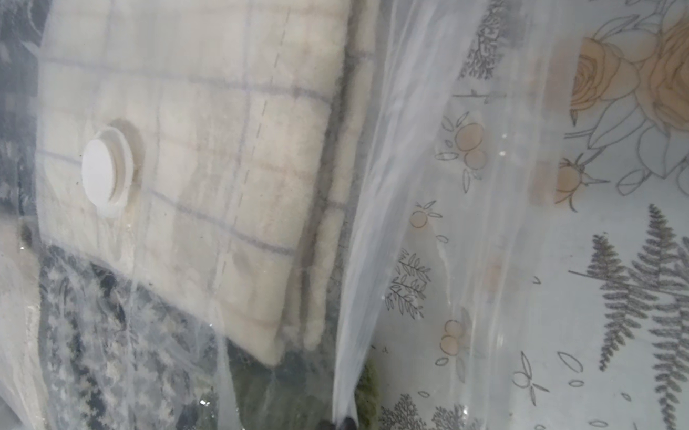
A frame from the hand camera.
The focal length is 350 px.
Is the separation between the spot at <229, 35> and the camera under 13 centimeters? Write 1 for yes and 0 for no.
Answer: 0
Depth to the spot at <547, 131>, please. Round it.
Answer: roughly 15 centimeters
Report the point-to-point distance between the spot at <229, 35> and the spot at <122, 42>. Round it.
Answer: roughly 10 centimeters
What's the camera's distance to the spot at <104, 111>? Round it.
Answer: roughly 23 centimeters
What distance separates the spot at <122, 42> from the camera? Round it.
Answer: roughly 22 centimeters
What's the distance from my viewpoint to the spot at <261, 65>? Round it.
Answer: roughly 16 centimeters
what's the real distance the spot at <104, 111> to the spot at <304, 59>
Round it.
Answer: roughly 16 centimeters
